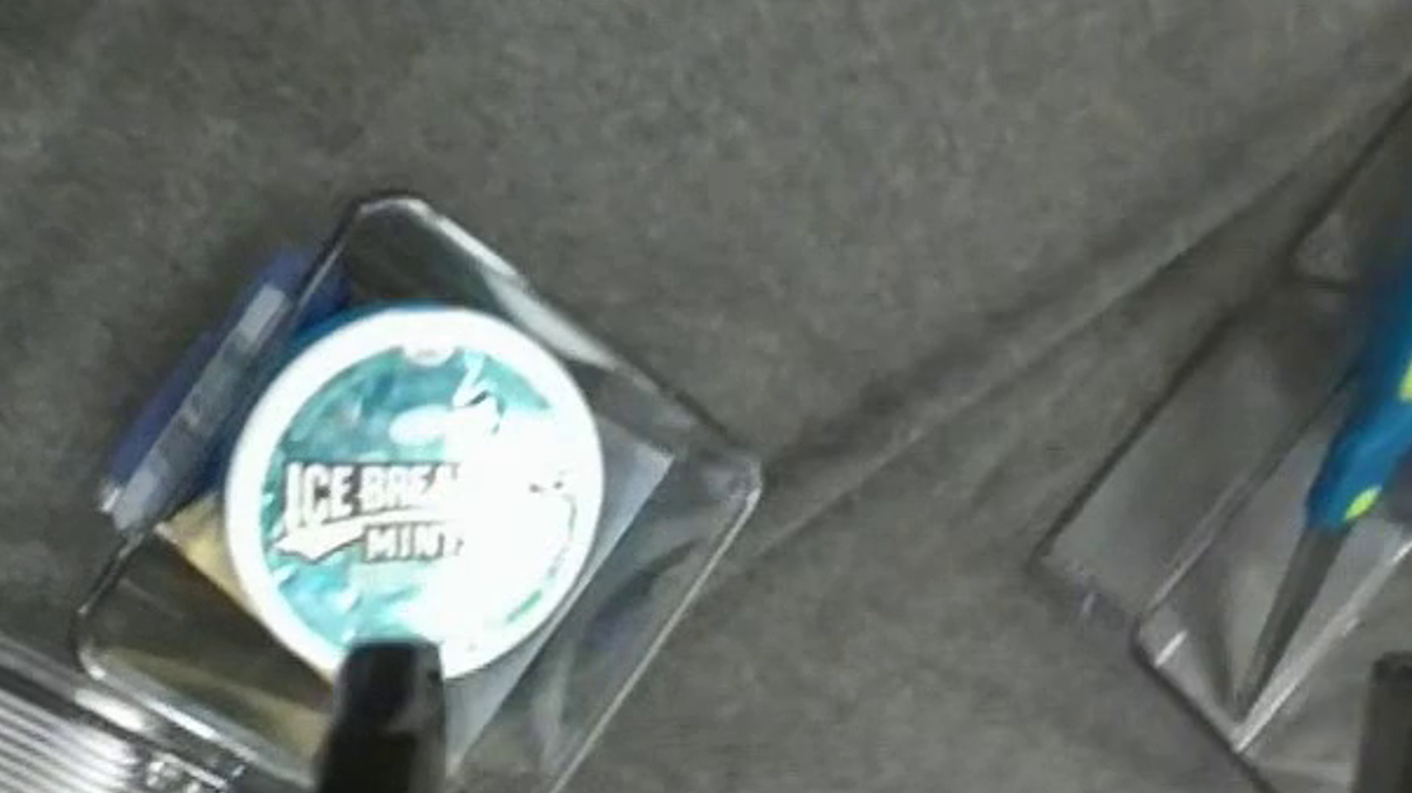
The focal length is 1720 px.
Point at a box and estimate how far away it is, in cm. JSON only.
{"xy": [592, 658], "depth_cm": 34.6}
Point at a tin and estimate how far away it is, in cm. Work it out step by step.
Location: (416, 489)
Edges: (216, 487), (603, 494)
Size in the image = √((603 − 216)² + (494 − 487)²) = 387 px
Actual size ≈ 7.2 cm
Depth = focal length × actual size / size in the image = 1720 × 7.2 / 387 = 32.0 cm
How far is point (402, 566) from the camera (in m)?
0.33
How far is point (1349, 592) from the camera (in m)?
0.47
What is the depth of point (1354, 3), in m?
0.45
